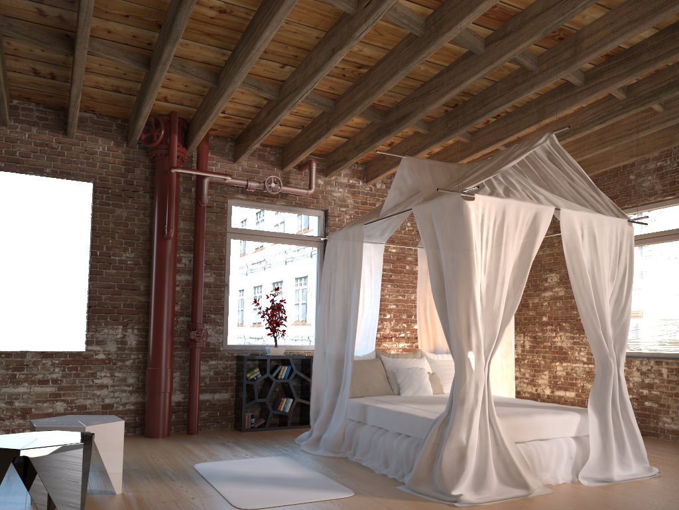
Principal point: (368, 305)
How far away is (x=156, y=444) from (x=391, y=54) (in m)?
4.21

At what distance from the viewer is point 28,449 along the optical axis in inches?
117

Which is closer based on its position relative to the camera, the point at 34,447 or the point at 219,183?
the point at 34,447

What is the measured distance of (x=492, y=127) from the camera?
6.44 m

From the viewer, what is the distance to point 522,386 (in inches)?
330

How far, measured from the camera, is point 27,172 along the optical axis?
5944 mm

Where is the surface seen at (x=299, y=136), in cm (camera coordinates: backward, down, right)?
(-669, -193, -80)

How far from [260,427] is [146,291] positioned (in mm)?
1966

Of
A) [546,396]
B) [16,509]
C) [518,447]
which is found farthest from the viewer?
[546,396]

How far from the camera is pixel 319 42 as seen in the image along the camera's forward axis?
15.7 feet

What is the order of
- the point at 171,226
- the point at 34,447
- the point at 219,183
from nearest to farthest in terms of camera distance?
the point at 34,447 → the point at 171,226 → the point at 219,183

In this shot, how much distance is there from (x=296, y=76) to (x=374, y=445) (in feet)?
10.8

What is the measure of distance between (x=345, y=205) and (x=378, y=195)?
537 mm

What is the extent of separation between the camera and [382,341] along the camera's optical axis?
776 cm

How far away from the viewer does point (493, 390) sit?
252 inches

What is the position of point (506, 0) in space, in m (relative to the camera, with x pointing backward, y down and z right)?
(-4.29, -2.23, 1.00)

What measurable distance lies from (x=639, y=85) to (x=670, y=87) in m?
0.34

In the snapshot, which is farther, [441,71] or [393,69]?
[441,71]

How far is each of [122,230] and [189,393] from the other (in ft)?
6.18

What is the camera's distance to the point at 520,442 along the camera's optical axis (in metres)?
4.45

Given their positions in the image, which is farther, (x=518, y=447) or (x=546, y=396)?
(x=546, y=396)

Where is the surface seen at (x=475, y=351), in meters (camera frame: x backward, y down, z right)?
(-4.04, 0.32, 0.74)

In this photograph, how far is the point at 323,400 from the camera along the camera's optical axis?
5787 millimetres
